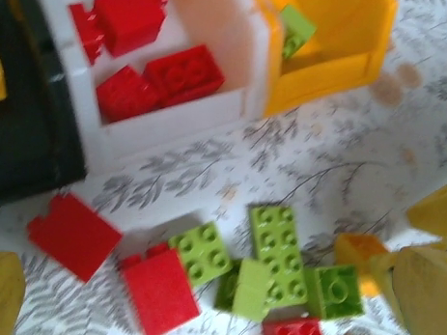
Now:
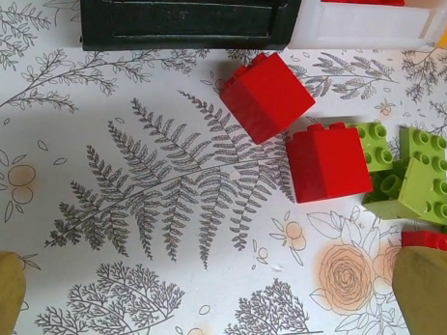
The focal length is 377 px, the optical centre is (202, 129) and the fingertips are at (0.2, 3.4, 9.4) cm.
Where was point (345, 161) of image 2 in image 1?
[165, 292]
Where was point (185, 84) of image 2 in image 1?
out of view
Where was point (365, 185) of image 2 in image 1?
[192, 312]
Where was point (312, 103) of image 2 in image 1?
[119, 239]
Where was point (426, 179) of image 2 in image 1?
[260, 277]
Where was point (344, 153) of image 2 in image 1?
[163, 284]
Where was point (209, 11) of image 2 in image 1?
out of view
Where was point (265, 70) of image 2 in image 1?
[59, 219]
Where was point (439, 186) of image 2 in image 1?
[291, 265]
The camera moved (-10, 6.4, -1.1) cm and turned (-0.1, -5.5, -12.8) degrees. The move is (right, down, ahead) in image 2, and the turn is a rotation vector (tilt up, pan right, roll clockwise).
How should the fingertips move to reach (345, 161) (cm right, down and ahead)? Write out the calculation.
In image 1: (165, 292)
Lens distortion: small
Corrected for the turn = (165, 292) rotated by (0.1, 5.5, 12.8) degrees = (166, 282)
Disparity in x = 166 - 345 = -179 px
Pixels from centre = 166 - 202 = -36 px
Depth = (focal length · move right - pixels from centre · move ahead) / disparity = (377 · (-10) - (-36) · (-1.1)) / (-179) = (-3770 - 39.6) / (-179) = -3809.6 / (-179) = 21.3 cm
Right of the camera = (x - centre x) · depth / focal length = (345 - 202) · 21.3 / 377 = 8.1 cm
Down from the camera = (y - centre y) · depth / focal length = (161 - 129) · 21.3 / 377 = 1.8 cm
From the fingertips = (right, down, depth) - fingertips = (8.1, 1.8, 21.3) - (0.2, 3.4, 9.4) = (7.9, -1.6, 11.9) cm
Between the fingers? no
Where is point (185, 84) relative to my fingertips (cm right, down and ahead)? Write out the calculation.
In image 1: out of view, so can't triangulate
Depth ≈ 23.2 cm
Right of the camera = (x - centre x) · depth / focal length = (185 - 202) · 23.2 / 377 = -1.0 cm
Down from the camera = (y - centre y) · depth / focal length = (84 - 129) · 23.2 / 377 = -2.8 cm
From the fingertips = (right, down, depth) - fingertips = (-1.0, -2.8, 23.2) - (0.2, 3.4, 9.4) = (-1.2, -6.2, 13.8) cm
Between the fingers? no
